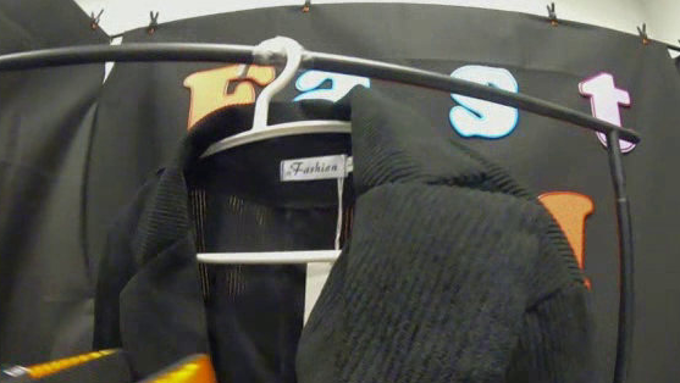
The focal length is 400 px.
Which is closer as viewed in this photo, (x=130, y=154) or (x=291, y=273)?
(x=291, y=273)

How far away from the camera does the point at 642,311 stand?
74.8cm

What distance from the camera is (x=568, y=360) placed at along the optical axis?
0.15 m

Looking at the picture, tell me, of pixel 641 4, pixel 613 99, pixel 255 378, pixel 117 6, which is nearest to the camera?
pixel 255 378

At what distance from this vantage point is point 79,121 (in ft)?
3.24

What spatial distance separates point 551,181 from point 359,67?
0.78 metres

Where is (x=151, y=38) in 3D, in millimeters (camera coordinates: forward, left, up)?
(1220, 701, 658)

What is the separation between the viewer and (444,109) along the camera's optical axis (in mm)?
1013

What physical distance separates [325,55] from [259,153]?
11.7 cm

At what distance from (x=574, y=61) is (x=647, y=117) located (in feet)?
1.02

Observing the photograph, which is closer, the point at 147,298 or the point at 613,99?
the point at 147,298

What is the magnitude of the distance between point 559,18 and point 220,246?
1.40 metres

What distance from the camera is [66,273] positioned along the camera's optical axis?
83.6 cm

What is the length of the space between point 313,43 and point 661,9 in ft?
7.81

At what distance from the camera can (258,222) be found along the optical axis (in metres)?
0.28

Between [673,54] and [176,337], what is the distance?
70.33 inches

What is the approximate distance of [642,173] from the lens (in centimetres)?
86.9

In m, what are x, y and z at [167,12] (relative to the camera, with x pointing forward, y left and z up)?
(1.440, 0.774, 0.918)

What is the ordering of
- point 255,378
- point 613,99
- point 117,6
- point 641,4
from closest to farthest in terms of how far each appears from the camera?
point 255,378 < point 613,99 < point 117,6 < point 641,4

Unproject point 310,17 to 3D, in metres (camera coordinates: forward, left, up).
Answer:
(1.181, 0.108, 0.661)

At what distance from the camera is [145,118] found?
109.0 cm

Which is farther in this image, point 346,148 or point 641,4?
point 641,4

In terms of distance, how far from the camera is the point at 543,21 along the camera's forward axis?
1.09 m
